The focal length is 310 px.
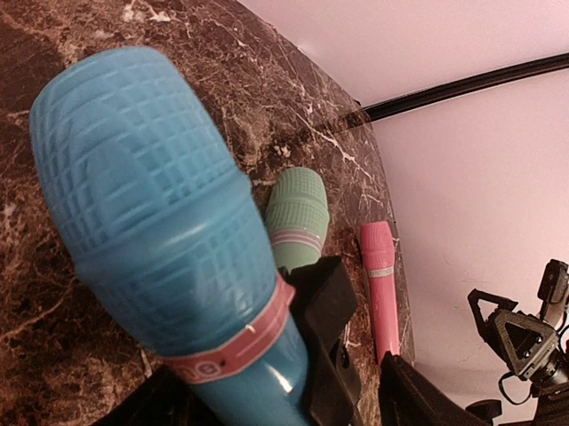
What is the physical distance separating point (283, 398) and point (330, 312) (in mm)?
51

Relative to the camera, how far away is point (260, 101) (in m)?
0.256

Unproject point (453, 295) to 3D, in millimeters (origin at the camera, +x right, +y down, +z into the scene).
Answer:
(430, 197, 640)

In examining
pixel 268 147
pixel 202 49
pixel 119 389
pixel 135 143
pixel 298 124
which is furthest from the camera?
pixel 298 124

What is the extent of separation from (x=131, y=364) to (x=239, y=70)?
228 mm

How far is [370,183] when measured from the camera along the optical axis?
0.517m

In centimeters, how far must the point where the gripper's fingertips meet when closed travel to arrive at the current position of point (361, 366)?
28.1

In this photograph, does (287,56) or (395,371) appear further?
(287,56)

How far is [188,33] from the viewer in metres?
0.190

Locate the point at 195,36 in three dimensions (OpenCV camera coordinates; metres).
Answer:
(-0.061, -0.132, 0.196)

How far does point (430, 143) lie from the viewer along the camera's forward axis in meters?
0.666

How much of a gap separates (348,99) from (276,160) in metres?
0.343

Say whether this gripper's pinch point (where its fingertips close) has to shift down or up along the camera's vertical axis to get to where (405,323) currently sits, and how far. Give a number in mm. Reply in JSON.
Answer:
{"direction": "down", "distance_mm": 173}

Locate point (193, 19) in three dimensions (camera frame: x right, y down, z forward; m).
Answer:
(-0.065, -0.151, 0.197)

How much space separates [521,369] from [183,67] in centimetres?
42.3

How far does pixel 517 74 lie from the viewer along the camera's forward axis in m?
0.514

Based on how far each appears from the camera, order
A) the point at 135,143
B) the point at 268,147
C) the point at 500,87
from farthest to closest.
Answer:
the point at 500,87, the point at 268,147, the point at 135,143

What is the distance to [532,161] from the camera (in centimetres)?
52.9

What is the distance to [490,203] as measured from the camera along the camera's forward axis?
1.941ft

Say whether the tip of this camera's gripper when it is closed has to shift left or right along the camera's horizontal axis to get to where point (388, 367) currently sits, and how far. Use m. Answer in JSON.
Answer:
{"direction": "right", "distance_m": 0.031}

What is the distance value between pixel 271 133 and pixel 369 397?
33.9 cm

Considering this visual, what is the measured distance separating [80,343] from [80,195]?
8.8cm

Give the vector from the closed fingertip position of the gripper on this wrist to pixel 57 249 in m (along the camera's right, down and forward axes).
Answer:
(-0.089, -0.040, 0.006)

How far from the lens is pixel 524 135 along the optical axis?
536mm

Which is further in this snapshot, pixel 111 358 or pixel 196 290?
pixel 111 358

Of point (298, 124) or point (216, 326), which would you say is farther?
point (298, 124)

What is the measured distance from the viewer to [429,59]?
0.497 metres
